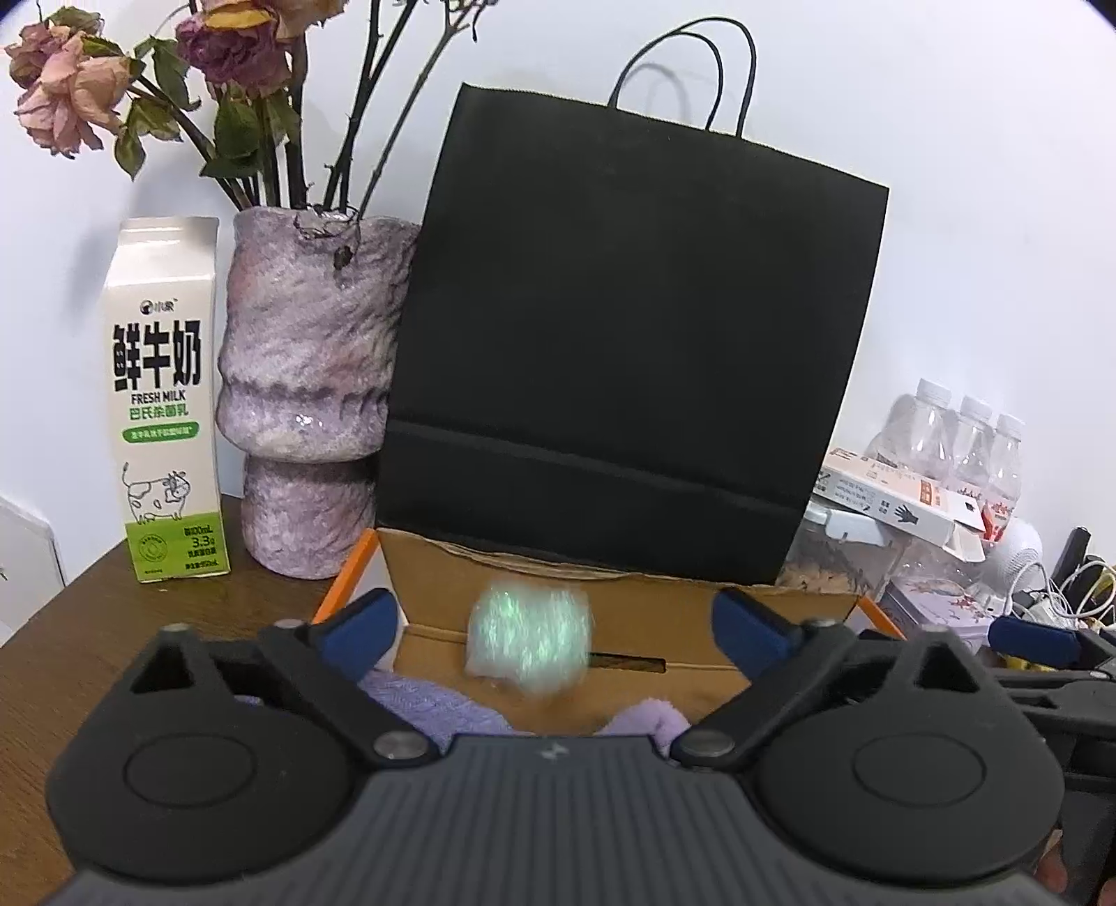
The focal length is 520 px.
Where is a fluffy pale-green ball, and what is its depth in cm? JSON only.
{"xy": [529, 640], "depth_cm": 26.8}
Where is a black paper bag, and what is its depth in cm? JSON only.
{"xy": [628, 334], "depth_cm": 26.6}
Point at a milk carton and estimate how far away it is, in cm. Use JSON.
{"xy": [167, 404], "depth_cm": 24.2}
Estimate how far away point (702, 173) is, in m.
0.23
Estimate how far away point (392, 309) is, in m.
0.28
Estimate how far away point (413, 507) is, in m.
0.30
